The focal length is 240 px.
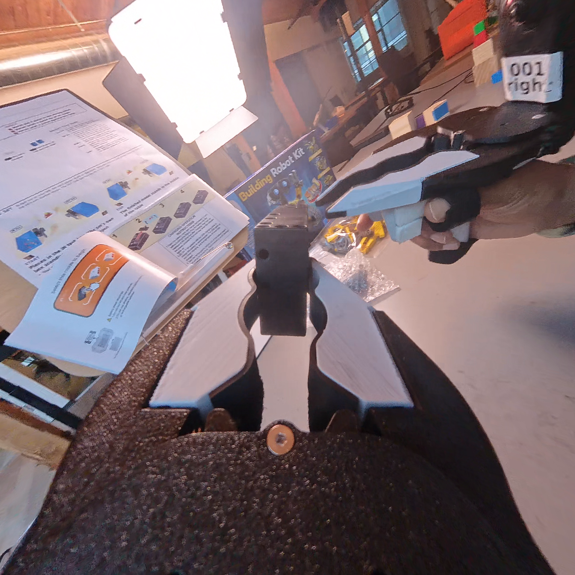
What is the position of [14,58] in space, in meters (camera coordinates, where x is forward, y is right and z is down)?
(2.061, -2.330, -1.954)

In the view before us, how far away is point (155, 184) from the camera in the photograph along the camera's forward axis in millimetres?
410

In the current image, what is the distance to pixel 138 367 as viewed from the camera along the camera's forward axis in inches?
2.85

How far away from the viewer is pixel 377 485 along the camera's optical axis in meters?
0.046

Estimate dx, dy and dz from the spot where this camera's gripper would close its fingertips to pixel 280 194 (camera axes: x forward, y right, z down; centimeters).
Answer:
(42.2, -1.7, -20.7)

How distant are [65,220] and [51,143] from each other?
0.165 metres

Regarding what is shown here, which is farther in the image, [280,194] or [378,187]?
[280,194]

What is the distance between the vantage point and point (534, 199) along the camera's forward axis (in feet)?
0.574

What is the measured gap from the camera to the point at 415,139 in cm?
20.2

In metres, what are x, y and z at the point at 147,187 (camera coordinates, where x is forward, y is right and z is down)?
(0.404, -0.234, -0.168)

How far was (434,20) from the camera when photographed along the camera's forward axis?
3938 mm

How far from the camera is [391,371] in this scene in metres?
0.072

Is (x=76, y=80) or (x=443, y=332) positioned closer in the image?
(x=443, y=332)

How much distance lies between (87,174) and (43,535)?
0.487 m

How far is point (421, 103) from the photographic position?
36.15 inches

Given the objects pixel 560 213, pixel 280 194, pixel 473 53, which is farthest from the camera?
pixel 473 53

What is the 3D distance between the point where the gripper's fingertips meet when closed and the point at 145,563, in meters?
0.131

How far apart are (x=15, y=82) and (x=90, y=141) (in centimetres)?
310.6

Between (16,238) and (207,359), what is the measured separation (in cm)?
41.2

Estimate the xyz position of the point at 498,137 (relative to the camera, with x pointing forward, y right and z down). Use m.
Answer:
(0.156, 0.137, -0.097)

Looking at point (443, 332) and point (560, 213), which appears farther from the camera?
point (443, 332)

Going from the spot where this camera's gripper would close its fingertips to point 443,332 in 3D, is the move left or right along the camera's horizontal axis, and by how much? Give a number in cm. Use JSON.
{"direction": "right", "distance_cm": 16.9}

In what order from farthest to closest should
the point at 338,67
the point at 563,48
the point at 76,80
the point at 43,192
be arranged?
1. the point at 338,67
2. the point at 76,80
3. the point at 43,192
4. the point at 563,48

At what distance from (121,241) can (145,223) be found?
46mm

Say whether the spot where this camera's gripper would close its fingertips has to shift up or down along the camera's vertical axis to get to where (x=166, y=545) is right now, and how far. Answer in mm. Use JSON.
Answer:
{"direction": "down", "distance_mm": 56}

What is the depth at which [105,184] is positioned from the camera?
1.250 feet

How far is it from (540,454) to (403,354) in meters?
0.179
